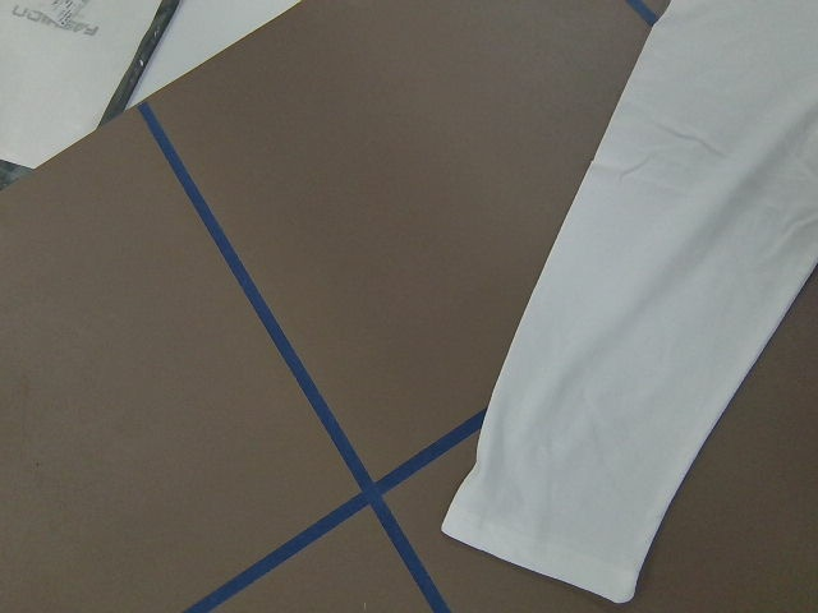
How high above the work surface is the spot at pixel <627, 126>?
0.000 m.
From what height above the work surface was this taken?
0.436 m.
